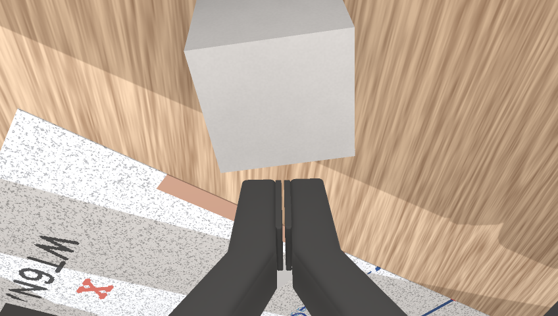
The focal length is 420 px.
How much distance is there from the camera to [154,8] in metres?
0.142

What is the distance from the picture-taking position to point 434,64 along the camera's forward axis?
163 mm

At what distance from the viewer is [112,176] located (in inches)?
7.55

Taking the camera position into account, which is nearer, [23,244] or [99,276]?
[23,244]

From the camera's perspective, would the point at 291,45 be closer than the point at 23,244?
Yes

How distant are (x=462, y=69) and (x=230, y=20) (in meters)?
0.099

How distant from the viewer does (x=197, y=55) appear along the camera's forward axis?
10.7 cm

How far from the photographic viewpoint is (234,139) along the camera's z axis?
0.126 m

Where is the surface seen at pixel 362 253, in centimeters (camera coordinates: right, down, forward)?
(4.9, 5.6, 24.4)

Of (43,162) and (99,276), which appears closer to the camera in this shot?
(43,162)

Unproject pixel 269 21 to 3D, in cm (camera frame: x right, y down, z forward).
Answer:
(-0.3, -3.7, 11.3)

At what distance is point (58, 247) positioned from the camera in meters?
0.224

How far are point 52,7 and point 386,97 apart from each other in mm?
127

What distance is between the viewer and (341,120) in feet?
0.406

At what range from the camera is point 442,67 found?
0.164 meters

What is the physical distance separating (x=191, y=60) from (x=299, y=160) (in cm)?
4.7

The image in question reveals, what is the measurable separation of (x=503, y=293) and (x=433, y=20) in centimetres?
21.9
